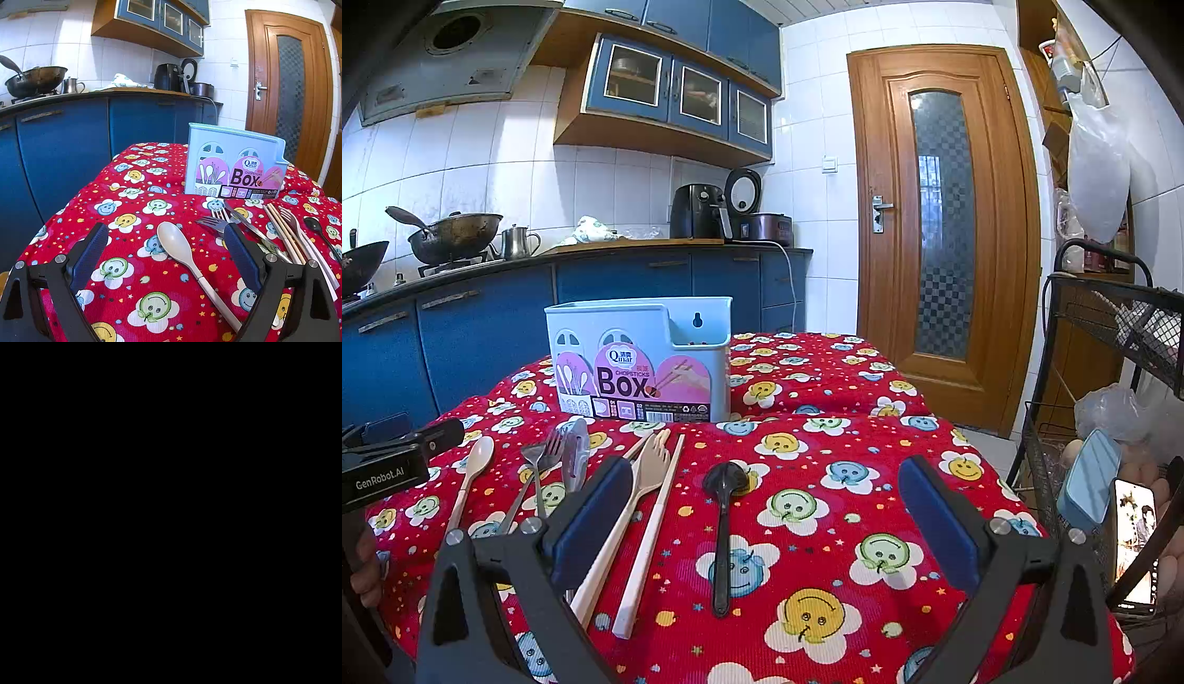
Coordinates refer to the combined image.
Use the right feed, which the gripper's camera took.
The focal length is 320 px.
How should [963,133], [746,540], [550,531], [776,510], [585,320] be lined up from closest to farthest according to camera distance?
[550,531], [746,540], [776,510], [585,320], [963,133]

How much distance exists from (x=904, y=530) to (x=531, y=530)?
171 millimetres

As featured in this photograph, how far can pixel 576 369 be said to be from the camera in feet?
0.911

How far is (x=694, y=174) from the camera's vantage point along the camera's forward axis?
1485 mm

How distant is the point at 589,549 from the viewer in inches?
2.72

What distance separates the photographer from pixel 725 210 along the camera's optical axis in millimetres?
1233

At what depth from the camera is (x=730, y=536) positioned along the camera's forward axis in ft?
0.503

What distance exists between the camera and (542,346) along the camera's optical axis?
26.24 inches

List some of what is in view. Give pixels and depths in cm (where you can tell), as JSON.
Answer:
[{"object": "phone", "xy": [1132, 542]}, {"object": "wooden door", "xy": [942, 232], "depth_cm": 116.7}, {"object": "black spoon", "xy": [724, 521], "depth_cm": 16.1}, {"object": "black wire rack", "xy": [1105, 368]}, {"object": "beige fork", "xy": [637, 490]}]

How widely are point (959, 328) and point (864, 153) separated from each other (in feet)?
3.052

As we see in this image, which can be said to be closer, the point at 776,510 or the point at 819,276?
the point at 776,510

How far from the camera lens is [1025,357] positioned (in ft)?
3.531

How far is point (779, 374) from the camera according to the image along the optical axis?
39.0cm

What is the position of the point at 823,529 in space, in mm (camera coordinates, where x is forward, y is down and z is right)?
(157, 88, 32)

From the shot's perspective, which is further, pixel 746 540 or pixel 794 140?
pixel 794 140

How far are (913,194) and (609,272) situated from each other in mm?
1263

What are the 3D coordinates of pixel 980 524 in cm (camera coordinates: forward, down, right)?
(6.2, 4.1, 5.6)

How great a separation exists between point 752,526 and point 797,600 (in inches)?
2.11
